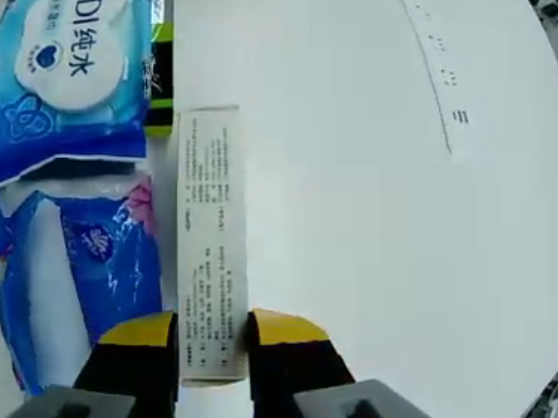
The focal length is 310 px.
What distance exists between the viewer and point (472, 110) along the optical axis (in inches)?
11.24

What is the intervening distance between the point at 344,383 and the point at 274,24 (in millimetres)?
236

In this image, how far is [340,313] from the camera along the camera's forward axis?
0.695 ft

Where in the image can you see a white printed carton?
[212, 240]

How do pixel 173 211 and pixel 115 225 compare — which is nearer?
pixel 115 225

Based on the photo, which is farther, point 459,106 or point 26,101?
point 459,106

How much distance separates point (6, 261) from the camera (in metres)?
0.10

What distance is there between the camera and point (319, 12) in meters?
0.23

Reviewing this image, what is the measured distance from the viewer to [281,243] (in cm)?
20.1

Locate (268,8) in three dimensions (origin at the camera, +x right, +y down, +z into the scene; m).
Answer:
(-0.001, -0.160, 0.215)

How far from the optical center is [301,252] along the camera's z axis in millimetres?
205

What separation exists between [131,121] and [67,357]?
12.0cm

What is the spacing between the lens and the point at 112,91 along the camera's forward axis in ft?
0.46

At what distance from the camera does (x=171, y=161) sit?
0.593ft

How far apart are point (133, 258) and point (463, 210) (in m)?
0.28

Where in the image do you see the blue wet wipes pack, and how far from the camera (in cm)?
(70,48), 13.2 cm

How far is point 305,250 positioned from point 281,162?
0.196 feet

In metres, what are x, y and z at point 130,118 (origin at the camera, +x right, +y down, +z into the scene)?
(-0.075, -0.046, 0.142)

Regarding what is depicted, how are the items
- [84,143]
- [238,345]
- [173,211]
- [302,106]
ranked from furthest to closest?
[302,106] → [173,211] → [84,143] → [238,345]
